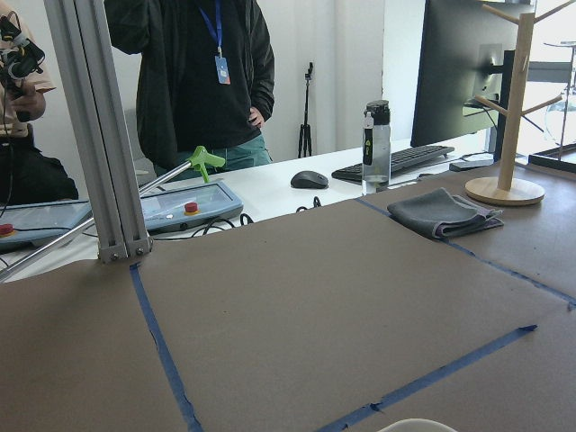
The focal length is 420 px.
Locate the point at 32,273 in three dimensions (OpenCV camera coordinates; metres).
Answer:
(-0.474, 0.101, 0.775)

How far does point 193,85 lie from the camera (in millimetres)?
1416

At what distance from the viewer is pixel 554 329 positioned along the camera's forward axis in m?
0.402

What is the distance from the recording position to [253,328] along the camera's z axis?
42.8cm

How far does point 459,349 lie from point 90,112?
48.5cm

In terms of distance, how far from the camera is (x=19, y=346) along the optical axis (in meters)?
0.420

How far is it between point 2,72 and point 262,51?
0.874 meters

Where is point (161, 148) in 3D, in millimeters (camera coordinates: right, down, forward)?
(-430, -236, 1419)

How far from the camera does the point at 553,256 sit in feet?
1.757

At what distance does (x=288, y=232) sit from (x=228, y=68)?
38.87 inches

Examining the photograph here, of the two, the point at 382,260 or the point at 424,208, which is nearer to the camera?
the point at 382,260

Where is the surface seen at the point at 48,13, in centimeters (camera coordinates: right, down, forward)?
(-26.7, -22.8, 46.2)

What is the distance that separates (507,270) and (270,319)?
297mm

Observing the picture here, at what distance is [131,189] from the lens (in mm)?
560

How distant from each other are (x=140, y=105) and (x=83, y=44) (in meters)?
0.982

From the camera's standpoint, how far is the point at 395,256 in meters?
0.561

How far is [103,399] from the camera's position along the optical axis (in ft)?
1.148

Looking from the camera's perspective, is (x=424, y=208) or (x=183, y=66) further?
(x=183, y=66)

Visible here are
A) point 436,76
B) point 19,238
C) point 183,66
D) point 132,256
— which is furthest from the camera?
point 183,66

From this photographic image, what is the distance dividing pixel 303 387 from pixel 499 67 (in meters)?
1.069

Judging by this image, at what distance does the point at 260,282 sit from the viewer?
1.692 ft

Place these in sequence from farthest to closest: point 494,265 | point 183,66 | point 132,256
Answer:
point 183,66, point 132,256, point 494,265
